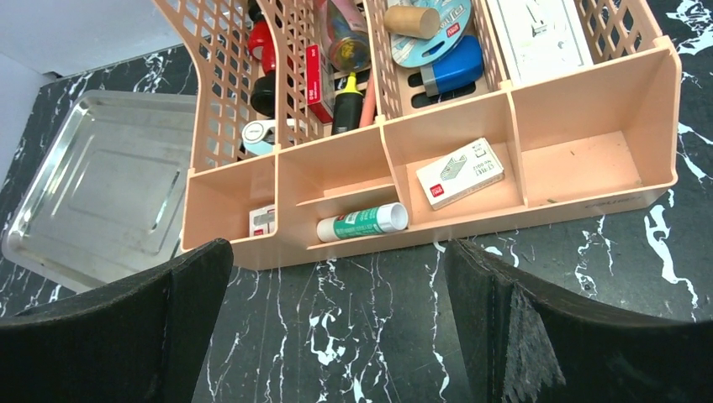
To line the gripper up with the glue stick near (384, 218), it needs to move 28 mm right.
With respect to the gripper tips, the lateral displacement of the small box near (468, 170) is 89 mm right.
Measured along the approach axis, the fingertips are short of the glue stick near (384, 218) by 68 mm.
Only counting the approach direction, the small box near (468, 170) is forward of the fingertip plane by 100 mm.
